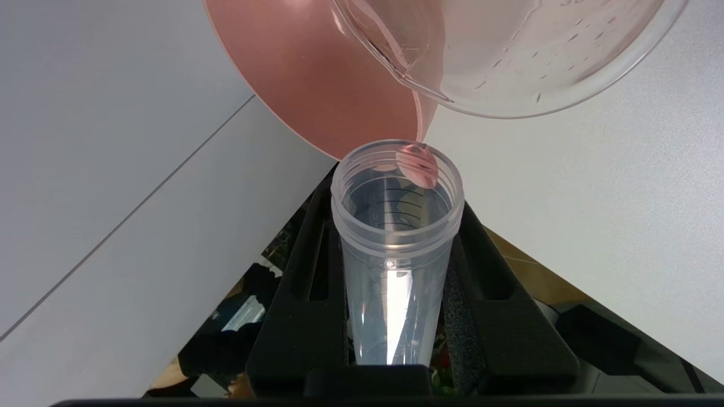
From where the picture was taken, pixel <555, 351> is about 6 centimetres away.
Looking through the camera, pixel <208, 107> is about 36 centimetres away.
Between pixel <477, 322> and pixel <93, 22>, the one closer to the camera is pixel <477, 322>.
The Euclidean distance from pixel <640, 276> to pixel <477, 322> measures 29 centimetres.
